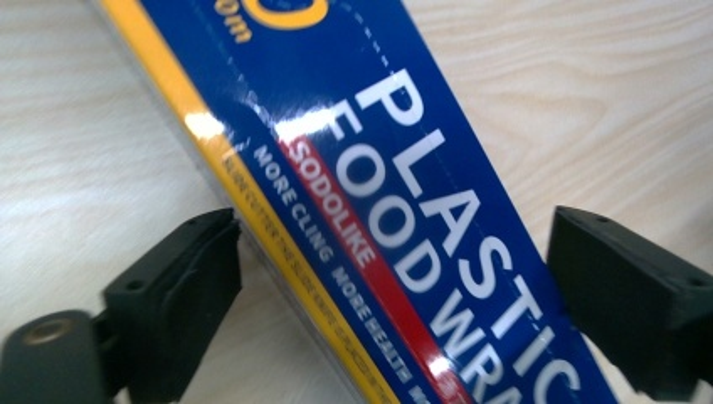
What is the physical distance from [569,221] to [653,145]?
0.155m

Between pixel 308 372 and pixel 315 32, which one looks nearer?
pixel 315 32

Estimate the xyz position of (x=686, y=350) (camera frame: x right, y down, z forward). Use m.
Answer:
(0.056, 0.025, 0.061)

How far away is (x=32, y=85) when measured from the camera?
0.308ft

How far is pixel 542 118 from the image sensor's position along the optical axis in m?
0.162

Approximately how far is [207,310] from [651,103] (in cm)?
23.4

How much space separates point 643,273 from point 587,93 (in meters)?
0.140

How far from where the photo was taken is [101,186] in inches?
3.87

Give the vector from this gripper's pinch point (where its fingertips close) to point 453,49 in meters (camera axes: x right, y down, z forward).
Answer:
(0.029, -0.068, 0.032)

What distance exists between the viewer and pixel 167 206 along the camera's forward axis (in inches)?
4.09

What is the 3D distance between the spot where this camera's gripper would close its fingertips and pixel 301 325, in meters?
0.042

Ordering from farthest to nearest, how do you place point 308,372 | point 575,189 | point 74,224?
point 575,189 > point 308,372 > point 74,224

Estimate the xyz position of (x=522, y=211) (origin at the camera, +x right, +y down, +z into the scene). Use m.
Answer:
(0.070, 0.004, 0.154)

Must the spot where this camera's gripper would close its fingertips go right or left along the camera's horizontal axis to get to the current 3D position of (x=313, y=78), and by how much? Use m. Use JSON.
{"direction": "left", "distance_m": 0.019}

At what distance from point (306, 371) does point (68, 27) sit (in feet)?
0.392

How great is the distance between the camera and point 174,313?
61 mm

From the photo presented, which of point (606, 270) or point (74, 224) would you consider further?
point (74, 224)

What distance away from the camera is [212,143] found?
3.01 inches

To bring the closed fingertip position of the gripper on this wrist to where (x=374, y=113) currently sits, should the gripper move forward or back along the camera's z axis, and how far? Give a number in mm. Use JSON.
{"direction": "back", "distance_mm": 26}

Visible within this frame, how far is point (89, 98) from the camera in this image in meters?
0.098

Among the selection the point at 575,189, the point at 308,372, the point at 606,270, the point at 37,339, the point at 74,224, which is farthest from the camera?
the point at 575,189

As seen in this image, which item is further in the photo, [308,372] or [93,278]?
[308,372]

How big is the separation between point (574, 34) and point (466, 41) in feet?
0.216

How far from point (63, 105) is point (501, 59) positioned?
156 millimetres

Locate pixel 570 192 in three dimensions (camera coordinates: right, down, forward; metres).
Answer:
(0.098, -0.004, 0.166)

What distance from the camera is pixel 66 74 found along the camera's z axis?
9.7 cm

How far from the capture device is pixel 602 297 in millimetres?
76
